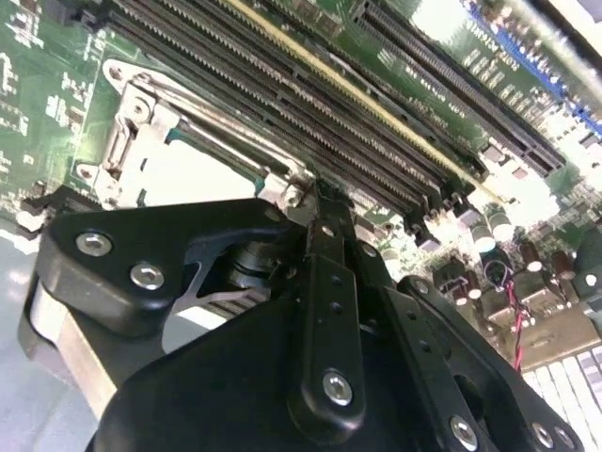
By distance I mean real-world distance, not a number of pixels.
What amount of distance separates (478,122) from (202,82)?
0.096m

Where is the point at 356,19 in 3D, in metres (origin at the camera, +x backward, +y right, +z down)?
(-0.106, 0.016, -0.059)

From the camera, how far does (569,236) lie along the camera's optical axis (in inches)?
6.31

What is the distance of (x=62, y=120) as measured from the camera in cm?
15.2

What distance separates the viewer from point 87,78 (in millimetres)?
139

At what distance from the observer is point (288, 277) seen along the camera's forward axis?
4.12 inches

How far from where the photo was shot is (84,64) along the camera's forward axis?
0.444ft

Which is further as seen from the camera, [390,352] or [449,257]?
[449,257]

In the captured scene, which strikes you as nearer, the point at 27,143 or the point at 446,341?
the point at 446,341

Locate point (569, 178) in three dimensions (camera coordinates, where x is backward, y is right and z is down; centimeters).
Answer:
(-14.2, 10.4, -1.8)

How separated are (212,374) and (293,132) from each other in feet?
0.327

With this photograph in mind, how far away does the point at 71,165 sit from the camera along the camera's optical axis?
168 mm

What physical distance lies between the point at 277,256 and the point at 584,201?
0.127 meters

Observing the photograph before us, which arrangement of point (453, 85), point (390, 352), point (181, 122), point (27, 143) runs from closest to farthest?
point (390, 352) < point (453, 85) < point (181, 122) < point (27, 143)

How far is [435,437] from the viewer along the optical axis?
0.202 feet

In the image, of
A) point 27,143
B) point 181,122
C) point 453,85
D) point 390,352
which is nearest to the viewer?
point 390,352

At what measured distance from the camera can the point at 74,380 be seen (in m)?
0.074

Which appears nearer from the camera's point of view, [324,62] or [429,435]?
[429,435]

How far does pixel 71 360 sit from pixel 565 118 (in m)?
0.159

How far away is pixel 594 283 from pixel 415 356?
12.9cm

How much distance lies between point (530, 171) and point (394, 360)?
0.104 meters

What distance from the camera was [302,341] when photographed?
7.1 cm

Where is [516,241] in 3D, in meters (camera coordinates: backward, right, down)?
(-0.165, 0.097, 0.008)
